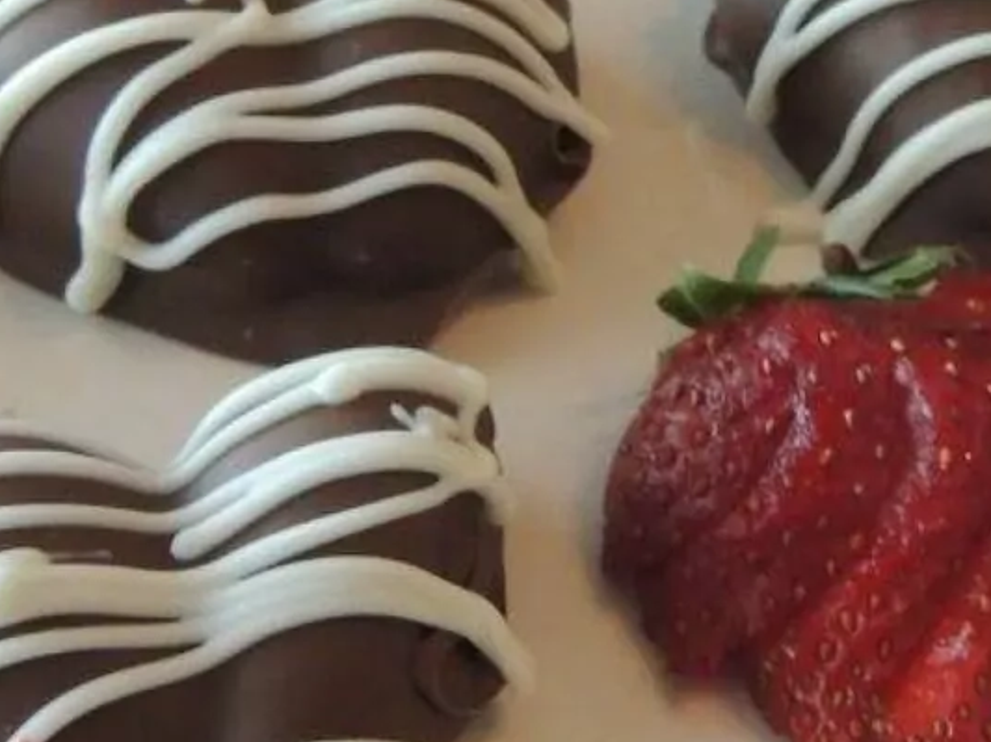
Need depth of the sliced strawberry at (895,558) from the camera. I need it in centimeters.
It's about 28.2 centimeters away.
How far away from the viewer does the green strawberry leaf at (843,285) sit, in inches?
Approximately 11.5 inches.
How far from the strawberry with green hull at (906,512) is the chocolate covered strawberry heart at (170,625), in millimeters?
It's about 48 millimeters.
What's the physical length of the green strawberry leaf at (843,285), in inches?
Roughly 0.8 inches.
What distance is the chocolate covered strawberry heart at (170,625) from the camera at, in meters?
Roughly 0.272 meters.
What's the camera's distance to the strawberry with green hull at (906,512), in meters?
0.283 meters, roughly.
